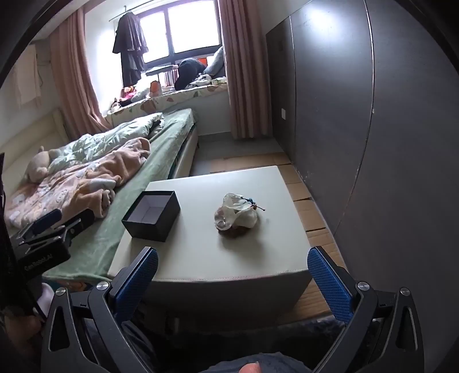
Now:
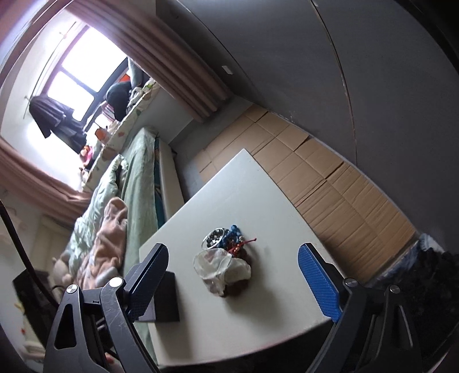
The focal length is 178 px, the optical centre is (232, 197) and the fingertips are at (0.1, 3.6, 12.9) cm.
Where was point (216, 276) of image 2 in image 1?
[235, 210]
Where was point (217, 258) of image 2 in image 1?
[240, 203]
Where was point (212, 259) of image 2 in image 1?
[236, 202]
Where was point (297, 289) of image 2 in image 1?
[281, 248]
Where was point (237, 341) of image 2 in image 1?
[218, 269]
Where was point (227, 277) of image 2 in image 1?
[238, 218]
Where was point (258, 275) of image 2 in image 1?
[255, 231]
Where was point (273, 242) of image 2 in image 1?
[274, 218]
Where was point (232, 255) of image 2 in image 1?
[251, 206]
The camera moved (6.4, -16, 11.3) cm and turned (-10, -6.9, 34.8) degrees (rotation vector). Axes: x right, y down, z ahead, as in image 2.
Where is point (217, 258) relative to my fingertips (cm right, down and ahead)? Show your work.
In image 1: (240, 203)
Lens distortion: small
Without the rotation = (240, 203) rotated by (10, 6.9, -34.8) degrees = (253, 161)
Shift in y = 161 − 258 = -97 px
Pixels from centre = 161 − 197 = -36 px
Depth = (focal length × move down − pixels from centre × move ahead) / shift = (178 × (-16) − (-36) × 11.3) / (-97) = (-2848 − (-406.8)) / (-97) = -2441.2 / (-97) = 25.2 cm
Right of the camera ≈ -2.2 cm
Down from the camera ≈ 9.0 cm
From the fingertips = (right, down, depth) − fingertips = (-2.2, 9.0, 25.2) − (0.1, 3.6, 12.9) = (-2.3, 5.4, 12.3) cm
Would closing now pinch that exact spot? no
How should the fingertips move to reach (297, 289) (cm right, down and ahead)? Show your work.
In image 1: (281, 248)
Lens distortion: too large to triangulate
Depth by eye ≈ 20.0 cm
Right of the camera ≈ 8.6 cm
Down from the camera ≈ 12.1 cm
From the fingertips = (right, down, depth) − fingertips = (8.6, 12.1, 20.0) − (0.1, 3.6, 12.9) = (8.5, 8.5, 7.1) cm
Would closing now pinch that exact spot? no
